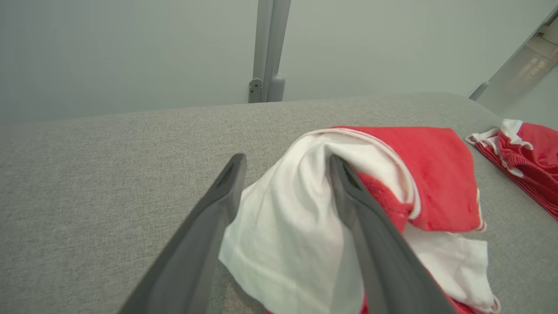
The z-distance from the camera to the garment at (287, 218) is 9.9 centimetres.
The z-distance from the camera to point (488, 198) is 24.3 centimetres.
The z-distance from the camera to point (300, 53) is 55.7 centimetres.
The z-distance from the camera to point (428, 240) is 13.5 centimetres.
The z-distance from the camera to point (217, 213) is 7.2 centimetres.
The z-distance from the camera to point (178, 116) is 26.0 centimetres.
